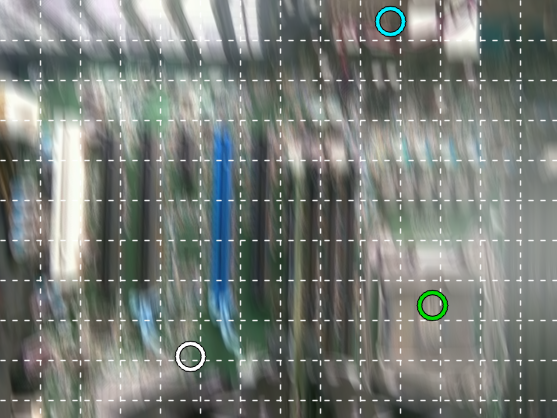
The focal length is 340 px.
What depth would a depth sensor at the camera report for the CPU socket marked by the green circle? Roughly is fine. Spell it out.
Nineteen centimetres.
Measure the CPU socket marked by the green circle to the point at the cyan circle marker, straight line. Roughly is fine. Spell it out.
Sixteen centimetres.
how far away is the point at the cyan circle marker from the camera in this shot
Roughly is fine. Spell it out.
Eighteen centimetres.
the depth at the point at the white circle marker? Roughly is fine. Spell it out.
Nineteen centimetres.
